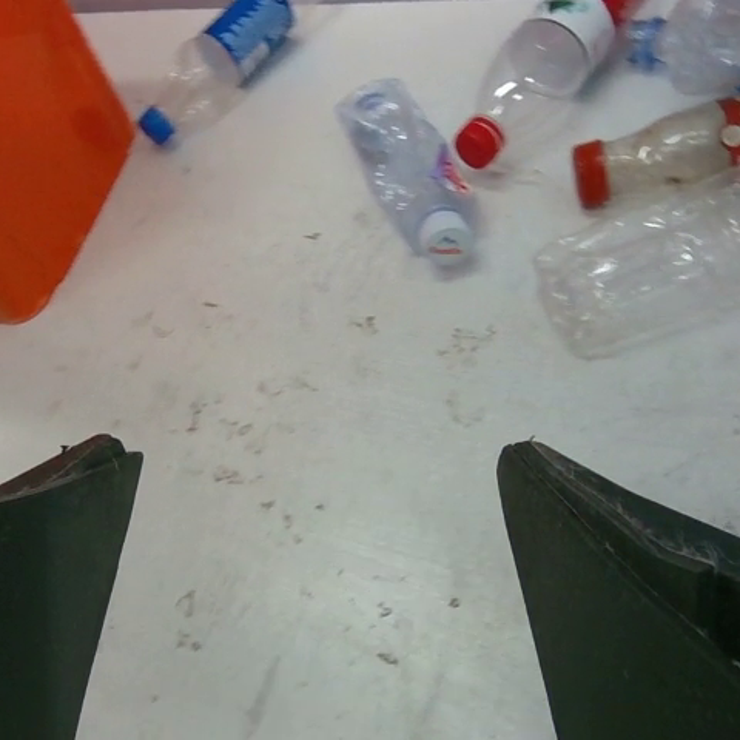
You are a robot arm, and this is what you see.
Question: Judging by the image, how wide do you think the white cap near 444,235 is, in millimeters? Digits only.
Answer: 31

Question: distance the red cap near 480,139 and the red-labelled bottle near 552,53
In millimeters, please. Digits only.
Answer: 90

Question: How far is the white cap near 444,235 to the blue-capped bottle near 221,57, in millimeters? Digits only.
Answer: 297

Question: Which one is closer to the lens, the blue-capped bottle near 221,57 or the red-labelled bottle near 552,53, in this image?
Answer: red-labelled bottle

